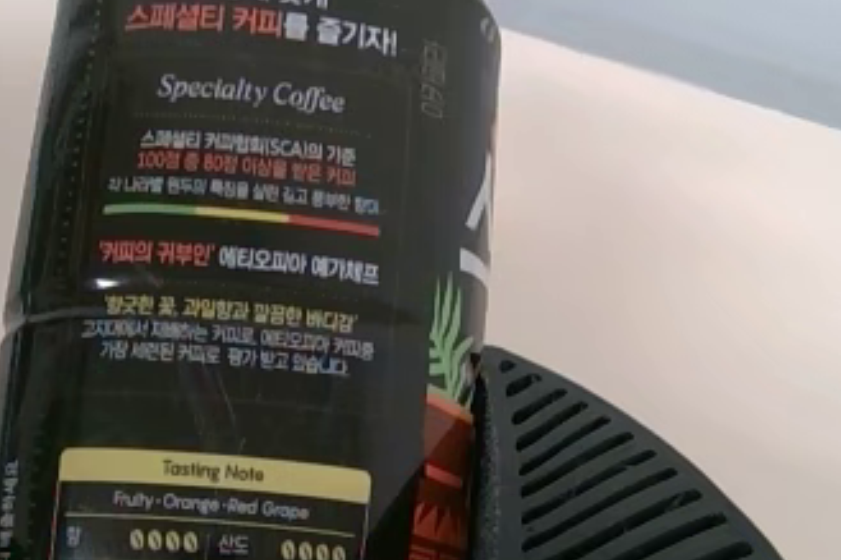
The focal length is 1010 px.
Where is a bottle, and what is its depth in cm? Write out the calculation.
Position in the image: (226, 484)
Endpoints: (9, 316), (475, 359)
Size in the image = sqrt((475 - 9)**2 + (359 - 316)**2) = 468 px
True size ~ 5.0 cm
Distance = focal length * true size / size in the image = 1010 * 5.0 / 468 = 10.8 cm
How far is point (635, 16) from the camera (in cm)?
35.5
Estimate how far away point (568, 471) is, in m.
0.100
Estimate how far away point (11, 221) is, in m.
0.292
